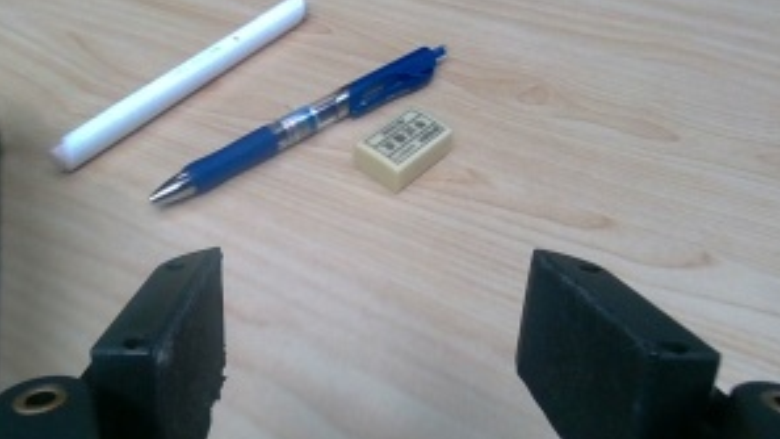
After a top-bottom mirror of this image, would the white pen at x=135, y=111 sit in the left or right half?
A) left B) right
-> A) left
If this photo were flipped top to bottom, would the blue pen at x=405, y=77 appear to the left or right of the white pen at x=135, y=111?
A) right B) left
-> A) right
